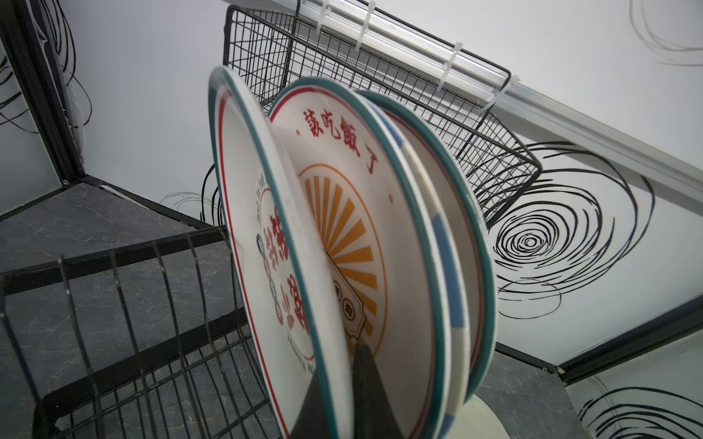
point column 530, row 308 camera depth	52.2 cm.
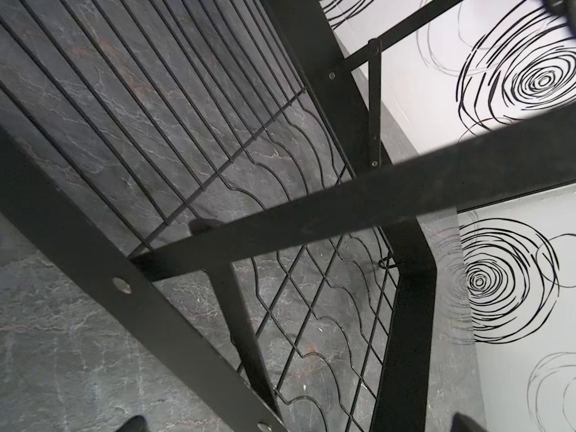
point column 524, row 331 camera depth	70.9 cm.
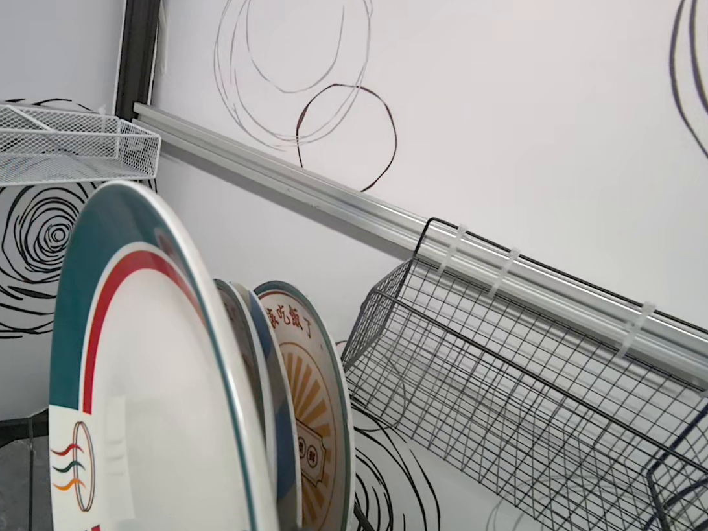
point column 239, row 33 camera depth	53.5 cm.
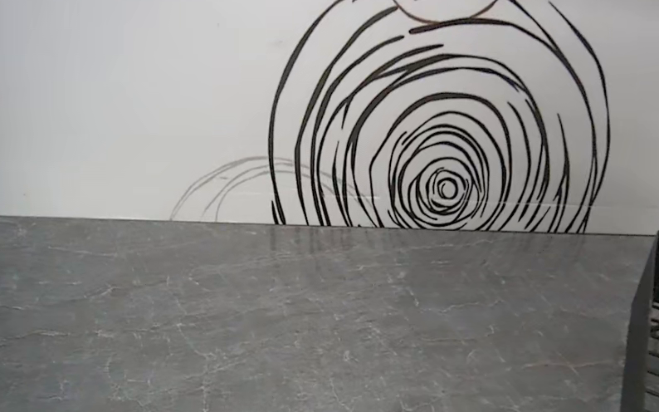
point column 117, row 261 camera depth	42.3 cm.
